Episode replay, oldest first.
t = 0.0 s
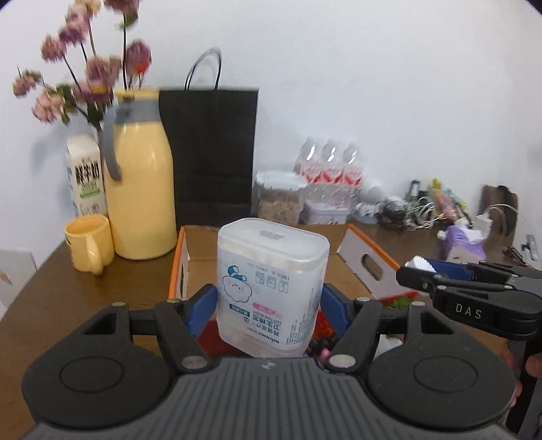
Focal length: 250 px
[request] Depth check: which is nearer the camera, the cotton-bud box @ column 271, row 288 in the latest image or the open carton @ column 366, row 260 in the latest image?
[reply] the cotton-bud box
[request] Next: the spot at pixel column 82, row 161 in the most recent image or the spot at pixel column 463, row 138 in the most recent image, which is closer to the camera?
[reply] the spot at pixel column 82, row 161 in the most recent image
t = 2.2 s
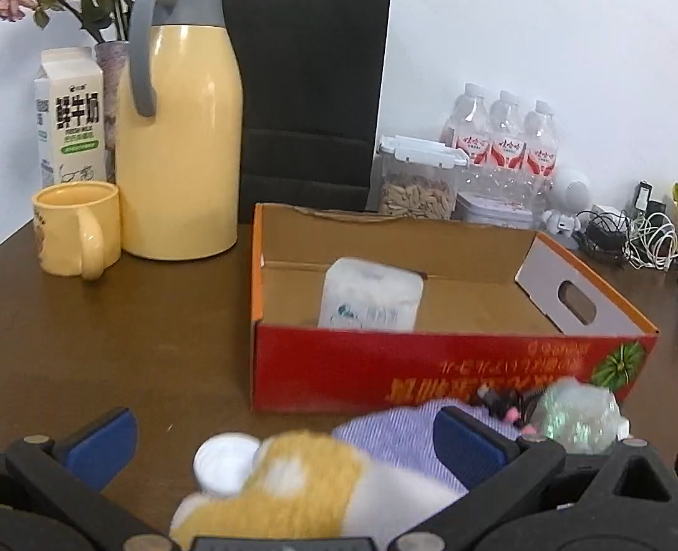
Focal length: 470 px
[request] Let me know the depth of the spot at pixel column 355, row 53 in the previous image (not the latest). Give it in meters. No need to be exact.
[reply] 0.58 meters
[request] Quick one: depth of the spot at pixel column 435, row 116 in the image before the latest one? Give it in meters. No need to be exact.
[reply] 0.69 meters
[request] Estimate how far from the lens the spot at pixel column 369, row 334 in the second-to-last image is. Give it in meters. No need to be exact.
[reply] 0.07 meters
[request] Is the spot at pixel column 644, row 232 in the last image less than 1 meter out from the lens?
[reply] yes
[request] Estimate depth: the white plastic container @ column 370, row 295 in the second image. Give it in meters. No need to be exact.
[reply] 0.30 meters
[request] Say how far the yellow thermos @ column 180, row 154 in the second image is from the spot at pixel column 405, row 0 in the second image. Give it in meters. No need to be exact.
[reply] 0.44 meters
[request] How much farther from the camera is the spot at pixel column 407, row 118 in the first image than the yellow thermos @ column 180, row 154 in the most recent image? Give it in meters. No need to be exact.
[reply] 0.25 meters
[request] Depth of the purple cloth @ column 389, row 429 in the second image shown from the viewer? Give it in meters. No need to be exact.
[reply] 0.25 meters
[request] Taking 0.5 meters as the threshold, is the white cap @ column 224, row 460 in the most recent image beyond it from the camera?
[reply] no
